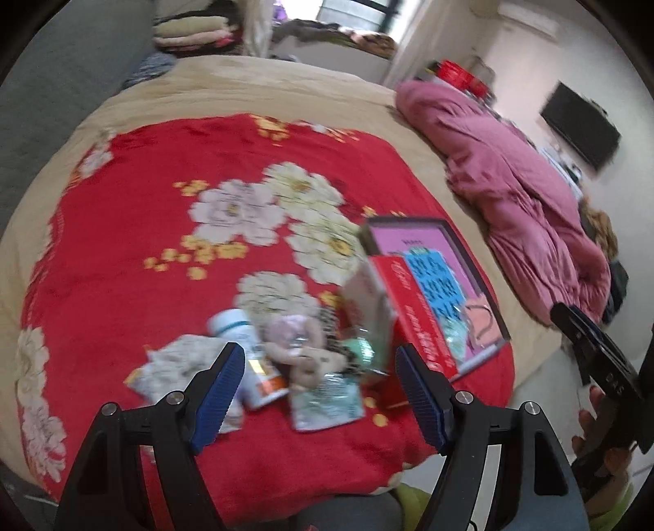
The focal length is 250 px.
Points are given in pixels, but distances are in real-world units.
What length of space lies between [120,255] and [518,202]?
0.915m

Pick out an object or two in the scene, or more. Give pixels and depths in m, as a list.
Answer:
- orange label (272, 387): 0.239 m
- pale knitted cloth (180, 364): 0.209 m
- small pinkish-beige plush toy (299, 347): 0.259 m
- red floral blanket (164, 196): 0.368 m
- crinkly silver-green foil sachet (327, 398): 0.244 m

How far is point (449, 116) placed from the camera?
0.806 meters

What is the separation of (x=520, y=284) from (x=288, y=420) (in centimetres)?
62.8

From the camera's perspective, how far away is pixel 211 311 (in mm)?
297

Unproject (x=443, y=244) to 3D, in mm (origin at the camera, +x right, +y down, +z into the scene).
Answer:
(268, -79, 512)

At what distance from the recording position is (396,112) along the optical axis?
3.403ft

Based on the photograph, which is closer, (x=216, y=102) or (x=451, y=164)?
(x=216, y=102)

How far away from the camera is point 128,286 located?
0.270 metres

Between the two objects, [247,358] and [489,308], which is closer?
[247,358]

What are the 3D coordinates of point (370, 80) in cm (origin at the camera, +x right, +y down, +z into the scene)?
(58.4, -241.7, 231.7)

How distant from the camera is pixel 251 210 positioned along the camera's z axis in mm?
409

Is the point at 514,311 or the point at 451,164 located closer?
the point at 514,311

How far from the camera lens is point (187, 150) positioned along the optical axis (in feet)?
1.438

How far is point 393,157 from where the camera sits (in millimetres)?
659

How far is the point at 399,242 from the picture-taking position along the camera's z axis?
0.467 m

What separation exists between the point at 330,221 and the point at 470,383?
1.237ft

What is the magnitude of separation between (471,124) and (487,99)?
7.035 feet
